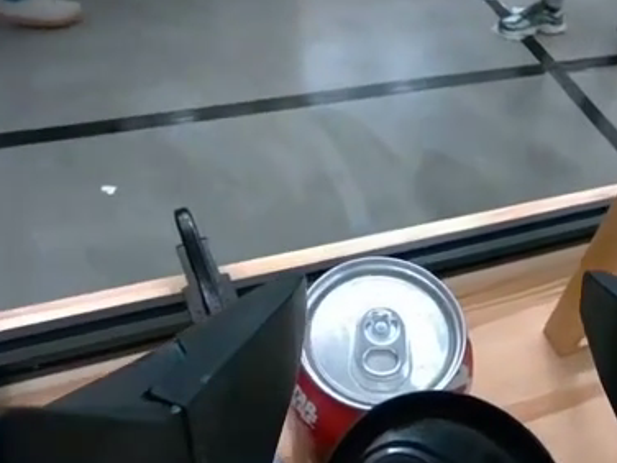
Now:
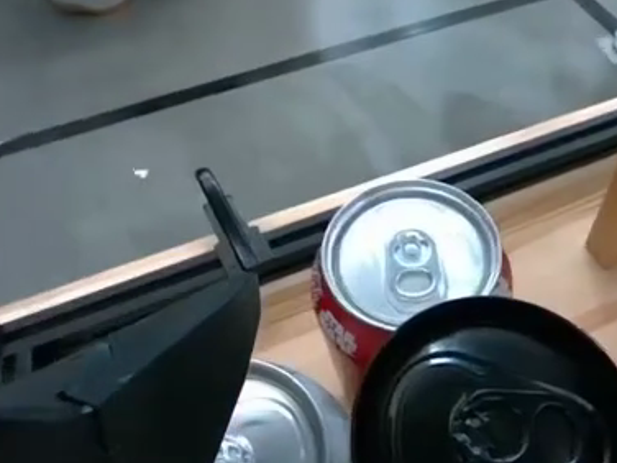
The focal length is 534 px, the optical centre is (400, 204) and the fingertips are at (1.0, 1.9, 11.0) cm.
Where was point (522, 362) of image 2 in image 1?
[474, 459]
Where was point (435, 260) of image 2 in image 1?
[403, 341]
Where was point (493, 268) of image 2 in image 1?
[456, 355]
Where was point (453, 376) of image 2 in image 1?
out of view
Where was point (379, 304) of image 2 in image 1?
[345, 378]
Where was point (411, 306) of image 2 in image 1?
[375, 384]
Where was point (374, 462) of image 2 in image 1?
out of view
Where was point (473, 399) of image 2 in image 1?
out of view
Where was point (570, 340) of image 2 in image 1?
[525, 445]
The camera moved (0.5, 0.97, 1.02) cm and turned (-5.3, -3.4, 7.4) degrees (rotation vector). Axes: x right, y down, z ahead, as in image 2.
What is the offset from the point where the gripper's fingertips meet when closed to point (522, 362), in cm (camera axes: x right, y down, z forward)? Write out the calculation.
Same point in image 1: (474, 459)
Lens distortion: small
Corrected for the turn = (474, 459) rotated by (5.3, 3.4, -7.4) degrees = (532, 390)
Disparity in y = 390 - 362 = 28 px
Pixels from centre = 390 - 204 = 186 px
Depth = (focal length * move down - pixels from centre * move ahead) / disparity = (534 * 0.97 - 186 * 1.02) / 28 = (517.98 - 189.72) / 28 = 328.26 / 28 = 11.7 cm
Right of the camera = (x - centre x) * depth / focal length = (522 - 400) * 11.7 / 534 = 2.7 cm
Down from the camera = (y - centre y) * depth / focal length = (362 - 204) * 11.7 / 534 = 3.5 cm
Offset = (right, down, depth) - fingertips = (2.7, 3.5, 11.7) - (1.0, 1.9, 11.0) = (1.7, 1.6, 0.7) cm
Would closing now pinch that exact spot? maybe
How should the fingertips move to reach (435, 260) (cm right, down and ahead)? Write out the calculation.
Same point in image 1: (403, 341)
Lens distortion: small
Corrected for the turn = (403, 341) rotated by (5.3, 3.4, -7.4) degrees = (449, 286)
Disparity in y = 286 - 260 = 26 px
Pixels from centre = 286 - 204 = 82 px
Depth = (focal length * move down - pixels from centre * move ahead) / disparity = (534 * 0.97 - 82 * 1.02) / 26 = (517.98 - 83.64) / 26 = 434.34 / 26 = 16.7 cm
Right of the camera = (x - centre x) * depth / focal length = (435 - 400) * 16.7 / 534 = 1.1 cm
Down from the camera = (y - centre y) * depth / focal length = (260 - 204) * 16.7 / 534 = 1.8 cm
Offset = (right, down, depth) - fingertips = (1.1, 1.8, 16.7) - (1.0, 1.9, 11.0) = (0.1, -0.1, 5.7) cm
Would closing now pinch that exact spot? no
